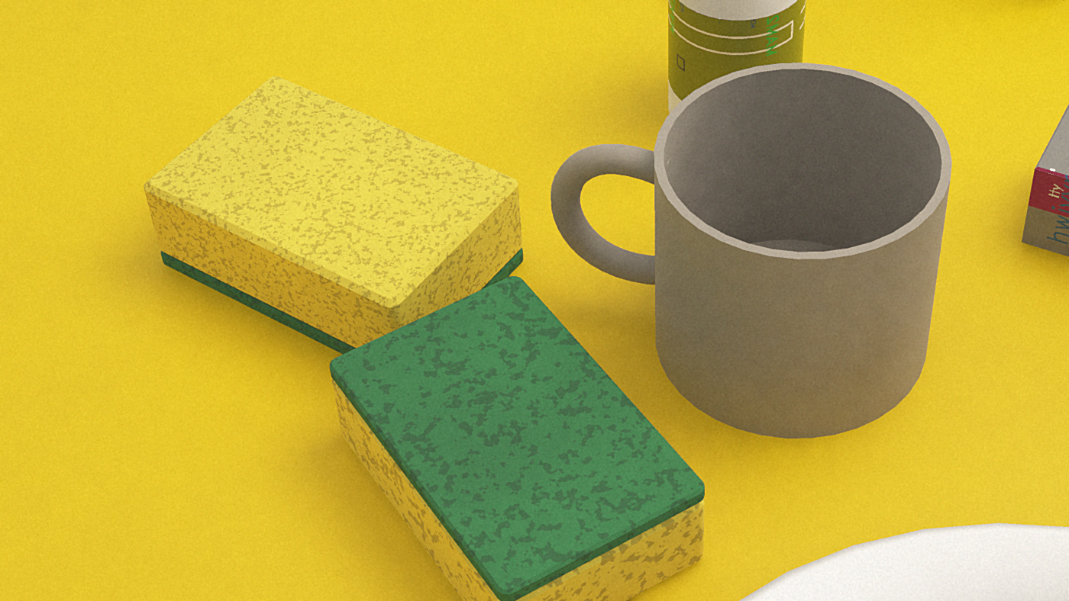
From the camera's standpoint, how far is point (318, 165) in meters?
0.675

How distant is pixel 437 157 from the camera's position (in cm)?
67.5

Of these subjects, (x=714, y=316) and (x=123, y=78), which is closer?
(x=714, y=316)

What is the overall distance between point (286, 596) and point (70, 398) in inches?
4.55

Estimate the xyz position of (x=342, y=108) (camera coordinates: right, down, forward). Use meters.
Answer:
(-0.068, -0.068, 0.695)

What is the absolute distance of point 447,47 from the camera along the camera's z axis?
779 millimetres

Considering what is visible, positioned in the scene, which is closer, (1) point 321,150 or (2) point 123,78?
(1) point 321,150

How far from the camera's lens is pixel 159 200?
0.672 metres

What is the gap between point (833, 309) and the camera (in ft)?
1.927

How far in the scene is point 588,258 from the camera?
65.7 cm

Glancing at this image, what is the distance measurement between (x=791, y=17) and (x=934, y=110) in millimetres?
79

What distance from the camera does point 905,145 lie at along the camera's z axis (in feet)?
2.066

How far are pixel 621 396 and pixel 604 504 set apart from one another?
0.138 ft

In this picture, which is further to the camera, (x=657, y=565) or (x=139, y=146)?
(x=139, y=146)

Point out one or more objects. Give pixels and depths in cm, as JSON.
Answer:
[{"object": "sponge", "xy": [332, 217], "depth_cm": 65.6}]

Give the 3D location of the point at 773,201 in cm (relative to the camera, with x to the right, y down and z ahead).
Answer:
(8.2, -3.4, 67.4)

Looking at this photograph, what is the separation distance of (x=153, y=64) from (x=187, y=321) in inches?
5.76

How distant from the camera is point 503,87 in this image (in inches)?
29.91
